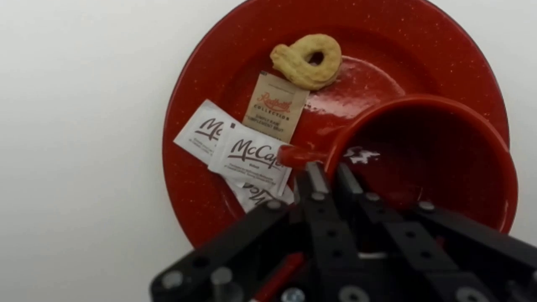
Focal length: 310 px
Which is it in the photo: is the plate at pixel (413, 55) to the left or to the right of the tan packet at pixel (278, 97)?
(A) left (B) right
(B) right
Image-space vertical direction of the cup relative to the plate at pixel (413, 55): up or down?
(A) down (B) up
(A) down
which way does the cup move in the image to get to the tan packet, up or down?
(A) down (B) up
(B) up
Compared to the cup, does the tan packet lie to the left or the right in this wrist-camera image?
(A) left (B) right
(A) left
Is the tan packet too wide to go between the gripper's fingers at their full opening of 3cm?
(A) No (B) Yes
(B) Yes
